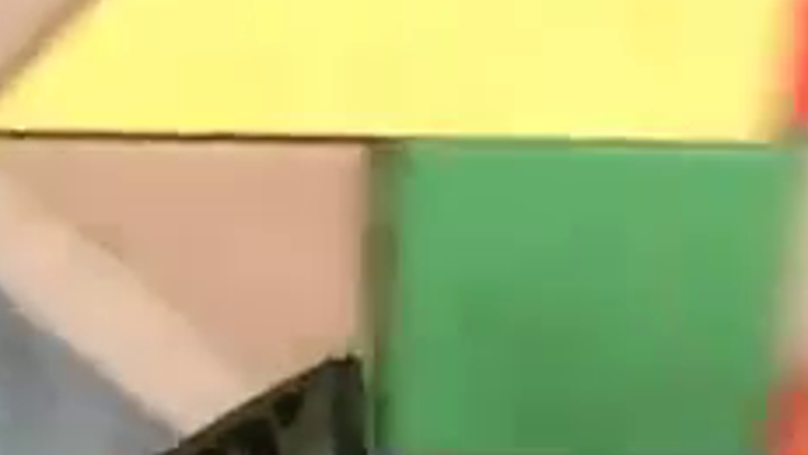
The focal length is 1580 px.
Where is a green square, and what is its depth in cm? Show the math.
Location: (578, 306)
Opposite edges: (379, 301), (781, 305)
Apparent size = √((781 - 379)² + (305 - 301)²) = 402 px
Real size ≈ 4.0 cm
Depth = focal length × real size / apparent size = 1580 × 4.0 / 402 = 15.7 cm
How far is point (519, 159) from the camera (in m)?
0.15
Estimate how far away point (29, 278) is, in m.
0.16
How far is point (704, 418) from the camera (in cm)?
16.6
